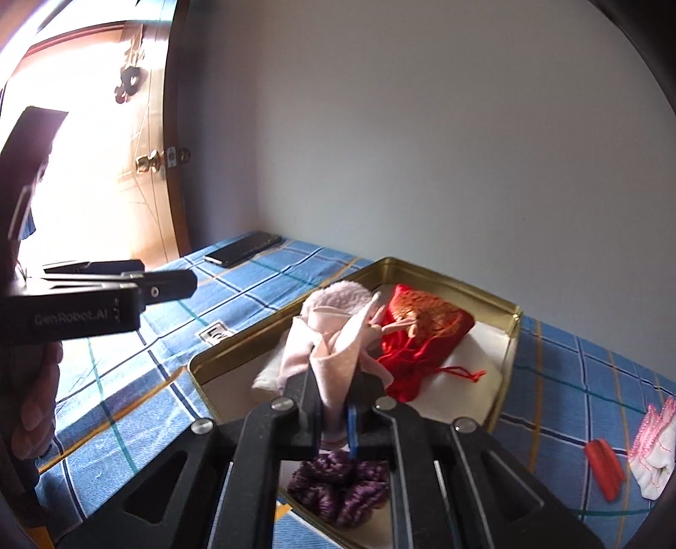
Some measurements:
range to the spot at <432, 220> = 353 millimetres.
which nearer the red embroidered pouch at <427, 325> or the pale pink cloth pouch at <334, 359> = The pale pink cloth pouch.
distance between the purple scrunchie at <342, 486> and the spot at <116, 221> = 1139 millimetres.
